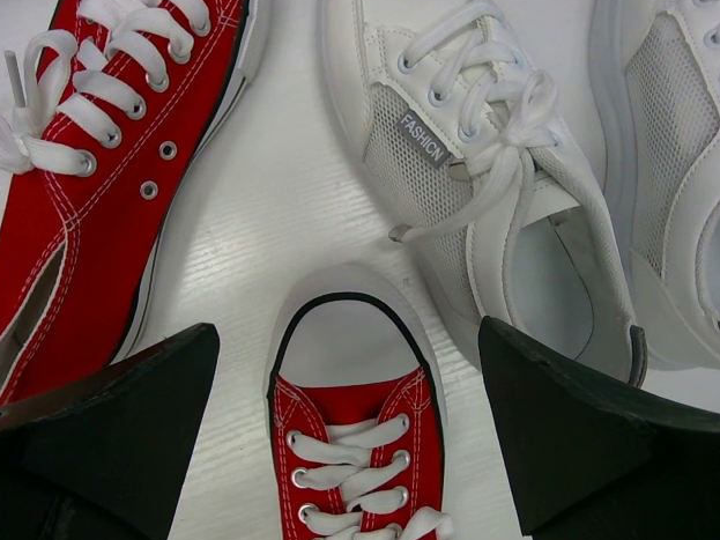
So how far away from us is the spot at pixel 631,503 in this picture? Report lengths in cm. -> 6.5 cm.
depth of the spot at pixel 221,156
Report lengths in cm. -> 23.9 cm.
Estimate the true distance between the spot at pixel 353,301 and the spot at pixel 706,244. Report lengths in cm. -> 14.6 cm.
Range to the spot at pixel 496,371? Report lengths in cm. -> 13.1 cm.
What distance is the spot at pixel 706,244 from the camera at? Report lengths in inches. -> 7.1 in.
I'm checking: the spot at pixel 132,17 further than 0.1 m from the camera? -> Yes.
